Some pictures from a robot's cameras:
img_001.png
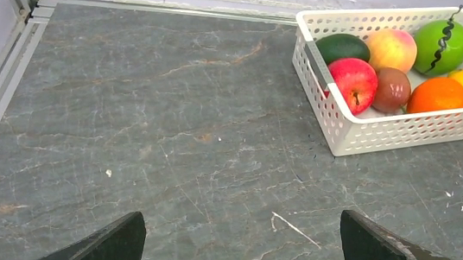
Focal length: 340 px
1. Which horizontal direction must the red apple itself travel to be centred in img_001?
left
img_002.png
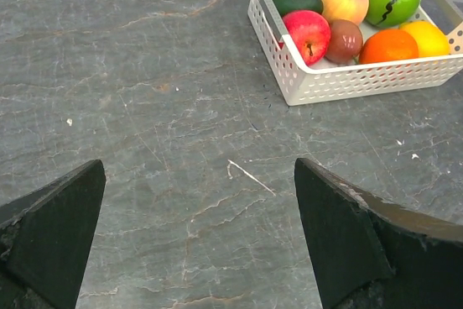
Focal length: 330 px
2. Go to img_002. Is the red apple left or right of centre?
right
